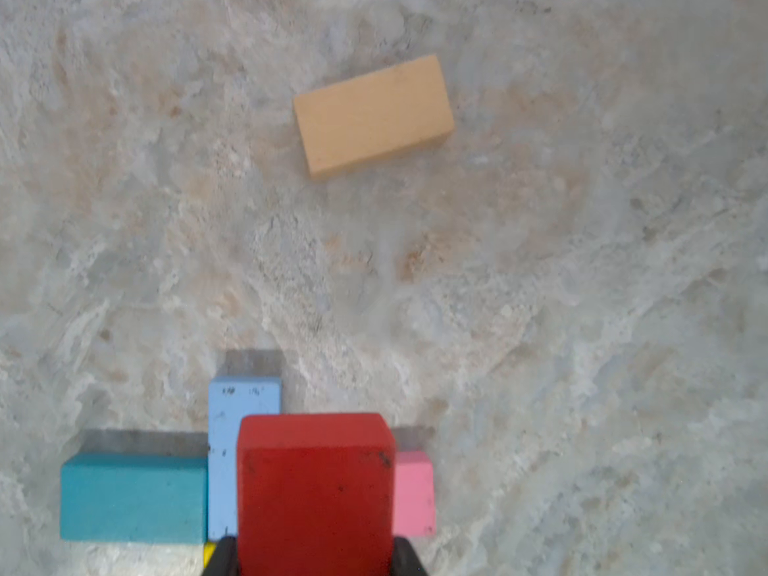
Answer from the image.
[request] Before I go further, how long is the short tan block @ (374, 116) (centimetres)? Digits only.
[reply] 6.0
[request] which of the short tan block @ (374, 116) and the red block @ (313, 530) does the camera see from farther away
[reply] short tan block
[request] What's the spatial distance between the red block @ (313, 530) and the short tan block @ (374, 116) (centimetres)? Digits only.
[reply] 14.6
